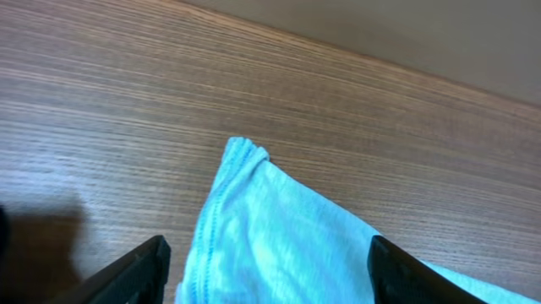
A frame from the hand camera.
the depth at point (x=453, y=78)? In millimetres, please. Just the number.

275

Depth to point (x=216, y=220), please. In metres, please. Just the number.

0.184

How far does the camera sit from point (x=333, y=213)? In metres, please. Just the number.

0.207

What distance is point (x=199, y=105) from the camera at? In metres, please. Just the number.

0.207

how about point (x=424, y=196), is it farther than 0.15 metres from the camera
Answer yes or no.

Yes

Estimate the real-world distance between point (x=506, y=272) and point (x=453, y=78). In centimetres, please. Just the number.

18.4

